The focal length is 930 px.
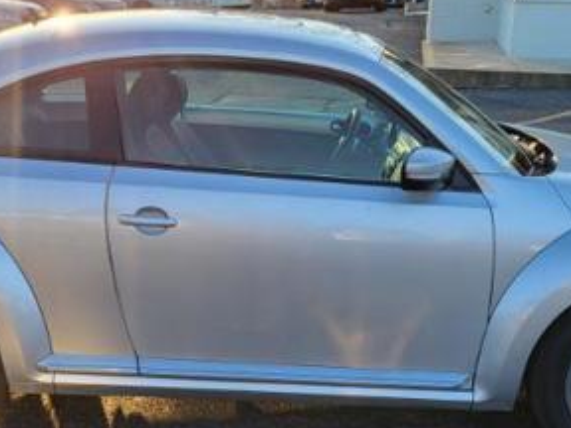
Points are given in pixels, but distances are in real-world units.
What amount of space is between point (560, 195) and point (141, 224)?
149 cm

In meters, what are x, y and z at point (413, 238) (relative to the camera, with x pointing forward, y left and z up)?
(3.22, -0.44, -0.09)

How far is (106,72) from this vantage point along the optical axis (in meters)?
3.40

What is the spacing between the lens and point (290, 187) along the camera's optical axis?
3.27 metres

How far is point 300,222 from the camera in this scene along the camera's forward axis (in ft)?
10.6

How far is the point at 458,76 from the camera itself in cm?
1464

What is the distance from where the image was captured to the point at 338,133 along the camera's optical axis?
3583mm

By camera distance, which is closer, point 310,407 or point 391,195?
point 391,195

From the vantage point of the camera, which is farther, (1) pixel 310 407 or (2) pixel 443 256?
(1) pixel 310 407

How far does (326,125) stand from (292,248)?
64 centimetres

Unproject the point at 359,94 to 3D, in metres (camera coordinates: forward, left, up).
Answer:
(3.42, -0.27, 0.43)

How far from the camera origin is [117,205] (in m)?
3.25

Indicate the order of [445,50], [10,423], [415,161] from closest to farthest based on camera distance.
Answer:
[415,161], [10,423], [445,50]

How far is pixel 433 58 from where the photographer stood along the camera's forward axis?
1621cm

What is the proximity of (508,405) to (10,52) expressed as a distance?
226 cm

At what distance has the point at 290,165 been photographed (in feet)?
11.1

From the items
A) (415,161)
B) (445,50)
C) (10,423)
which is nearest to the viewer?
(415,161)

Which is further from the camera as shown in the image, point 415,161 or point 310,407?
point 310,407

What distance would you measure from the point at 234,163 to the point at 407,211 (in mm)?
641

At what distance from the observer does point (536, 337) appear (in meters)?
3.31

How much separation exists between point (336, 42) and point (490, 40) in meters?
16.2

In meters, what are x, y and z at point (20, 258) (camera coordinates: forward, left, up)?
(3.29, 0.94, -0.16)

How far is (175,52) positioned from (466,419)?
190cm
